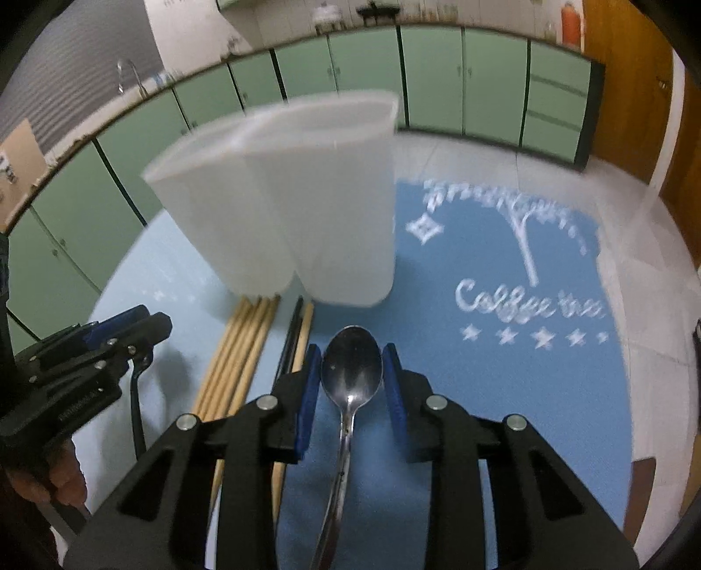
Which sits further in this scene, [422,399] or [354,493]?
[354,493]

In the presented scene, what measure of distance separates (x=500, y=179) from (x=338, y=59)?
125.3 centimetres

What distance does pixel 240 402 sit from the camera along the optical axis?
0.15 metres

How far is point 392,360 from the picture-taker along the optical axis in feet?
0.35

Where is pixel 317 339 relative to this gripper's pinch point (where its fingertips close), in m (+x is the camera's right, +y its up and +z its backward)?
(-0.024, 0.002, -0.047)

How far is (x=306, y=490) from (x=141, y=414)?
15.1 centimetres

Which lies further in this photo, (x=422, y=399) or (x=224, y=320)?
(x=224, y=320)

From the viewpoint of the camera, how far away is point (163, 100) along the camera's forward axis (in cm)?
86.4

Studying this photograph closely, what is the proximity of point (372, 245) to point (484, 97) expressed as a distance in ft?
5.29

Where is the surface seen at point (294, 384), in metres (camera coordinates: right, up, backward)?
(-0.020, -0.034, -0.088)

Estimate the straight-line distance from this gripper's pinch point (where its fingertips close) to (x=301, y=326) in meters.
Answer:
0.07

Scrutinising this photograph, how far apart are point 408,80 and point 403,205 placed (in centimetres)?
155.2

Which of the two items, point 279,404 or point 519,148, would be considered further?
point 519,148

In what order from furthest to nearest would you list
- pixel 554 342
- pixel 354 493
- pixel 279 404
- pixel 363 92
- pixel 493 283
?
pixel 363 92 > pixel 493 283 > pixel 554 342 > pixel 354 493 > pixel 279 404

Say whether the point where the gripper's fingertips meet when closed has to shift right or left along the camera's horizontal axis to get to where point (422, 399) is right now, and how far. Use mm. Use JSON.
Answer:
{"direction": "right", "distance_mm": 21}

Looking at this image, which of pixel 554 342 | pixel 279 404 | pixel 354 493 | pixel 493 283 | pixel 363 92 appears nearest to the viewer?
pixel 279 404

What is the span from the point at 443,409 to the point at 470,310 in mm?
114

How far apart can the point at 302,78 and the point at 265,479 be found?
6.921 feet

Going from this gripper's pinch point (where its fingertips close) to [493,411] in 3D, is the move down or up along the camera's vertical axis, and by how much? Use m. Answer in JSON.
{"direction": "down", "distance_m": 0.035}

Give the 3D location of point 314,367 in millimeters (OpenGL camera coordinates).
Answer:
(-15, -33, -105)

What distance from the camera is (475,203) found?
23.4 centimetres

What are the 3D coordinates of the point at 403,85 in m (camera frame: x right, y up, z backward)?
(0.315, 1.226, -1.281)

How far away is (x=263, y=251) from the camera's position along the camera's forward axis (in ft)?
0.57

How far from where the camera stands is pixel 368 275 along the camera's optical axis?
16.2 centimetres

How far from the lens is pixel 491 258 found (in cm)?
19.3

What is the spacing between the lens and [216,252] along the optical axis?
0.17m

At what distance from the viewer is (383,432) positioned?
0.13 meters
